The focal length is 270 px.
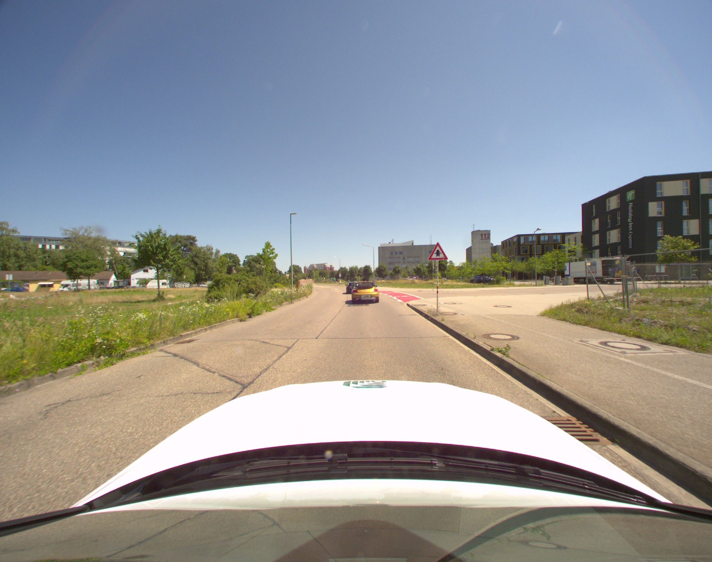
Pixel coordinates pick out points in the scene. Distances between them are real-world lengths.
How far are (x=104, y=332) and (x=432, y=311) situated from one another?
943 centimetres

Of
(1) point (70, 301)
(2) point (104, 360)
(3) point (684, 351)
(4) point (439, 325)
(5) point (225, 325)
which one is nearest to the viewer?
(3) point (684, 351)

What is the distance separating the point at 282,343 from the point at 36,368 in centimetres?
404

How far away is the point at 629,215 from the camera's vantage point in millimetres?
44553

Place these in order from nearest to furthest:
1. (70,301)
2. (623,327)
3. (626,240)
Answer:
(623,327)
(70,301)
(626,240)

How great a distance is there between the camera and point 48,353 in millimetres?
4677

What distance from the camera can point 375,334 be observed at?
7.21 meters

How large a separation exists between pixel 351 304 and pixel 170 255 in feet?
46.4

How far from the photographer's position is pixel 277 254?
27659 millimetres

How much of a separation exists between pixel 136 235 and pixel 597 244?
71.1 m

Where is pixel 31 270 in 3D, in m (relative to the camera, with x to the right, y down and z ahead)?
(-87.04, -2.31, 70.35)

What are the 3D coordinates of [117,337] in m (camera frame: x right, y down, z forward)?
(-5.12, 1.20, 5.60)

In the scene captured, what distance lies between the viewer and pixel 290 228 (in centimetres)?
2598

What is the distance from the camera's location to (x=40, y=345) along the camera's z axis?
5430 mm

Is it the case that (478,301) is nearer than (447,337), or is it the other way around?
(447,337)

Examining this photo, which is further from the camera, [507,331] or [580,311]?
[580,311]

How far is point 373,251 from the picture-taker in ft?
187

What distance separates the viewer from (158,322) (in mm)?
7221

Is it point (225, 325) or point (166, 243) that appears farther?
point (166, 243)

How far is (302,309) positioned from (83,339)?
9394 mm

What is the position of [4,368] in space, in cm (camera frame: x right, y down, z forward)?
(-536, 132, 401)

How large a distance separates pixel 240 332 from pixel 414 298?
13272 mm

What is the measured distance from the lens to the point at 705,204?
39.7m
